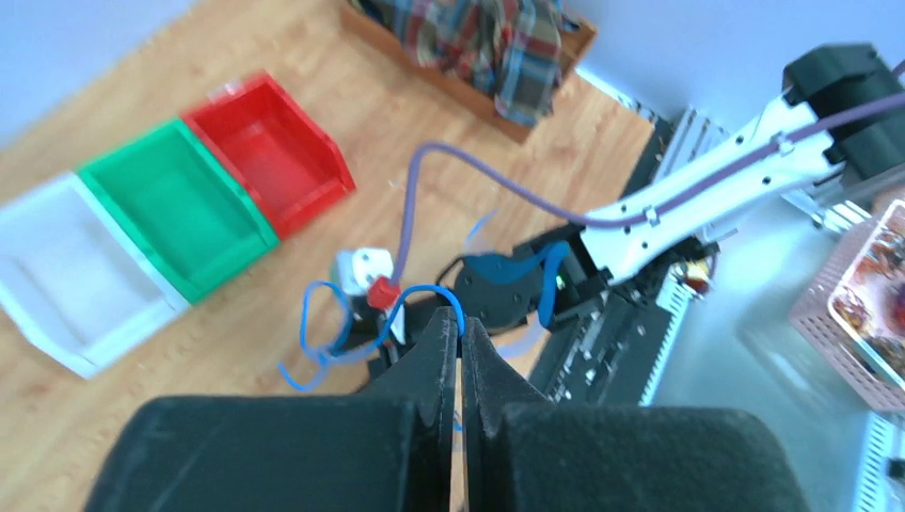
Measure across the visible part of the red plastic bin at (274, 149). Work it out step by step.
Physical size: about 18.7 cm
Edge pixels: (225, 90), (323, 210)
Size in pixels = sqrt((323 - 225)^2 + (210 - 90)^2) = 155 px
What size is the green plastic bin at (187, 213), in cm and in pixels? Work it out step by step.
Physical size: about 18.6 cm
Edge pixels: (128, 144), (236, 272)
Size in pixels = sqrt((236 - 128)^2 + (272 - 144)^2) = 167 px
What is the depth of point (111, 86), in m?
0.613
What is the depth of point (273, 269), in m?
0.582
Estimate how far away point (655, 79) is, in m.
0.833
